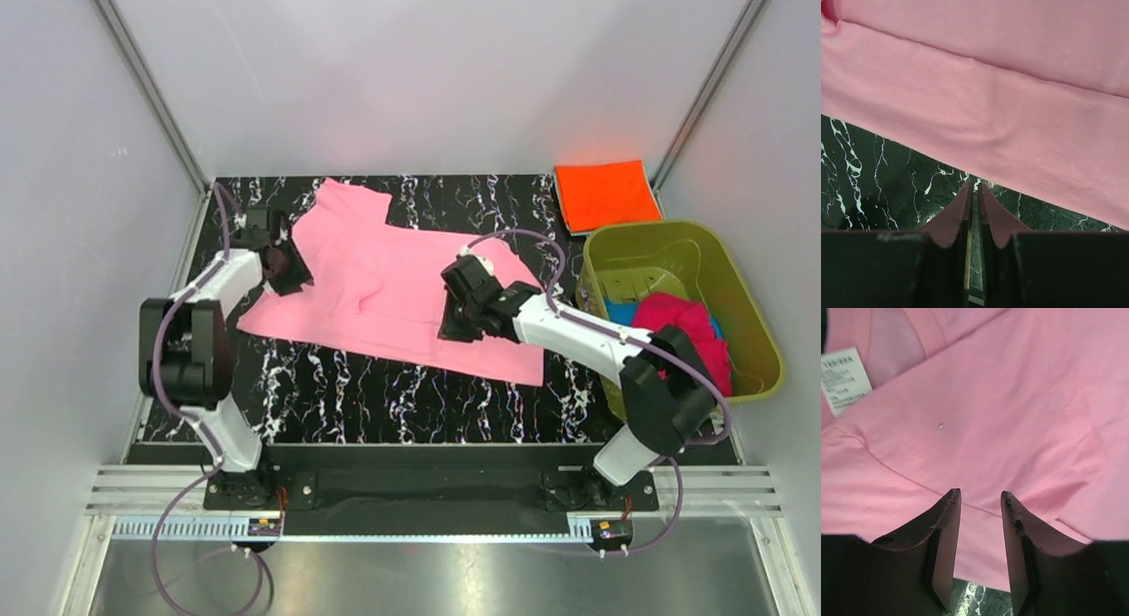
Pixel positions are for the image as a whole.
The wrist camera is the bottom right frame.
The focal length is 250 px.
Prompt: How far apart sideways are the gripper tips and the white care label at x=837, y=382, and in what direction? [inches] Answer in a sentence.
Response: In the left-right direction, the white care label at x=837, y=382 is displaced from the claw by 3.8 in left.

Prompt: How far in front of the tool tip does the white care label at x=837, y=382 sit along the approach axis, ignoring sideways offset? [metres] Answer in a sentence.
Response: The forward distance from the fingertips along the approach axis to the white care label at x=837, y=382 is 0.067 m.

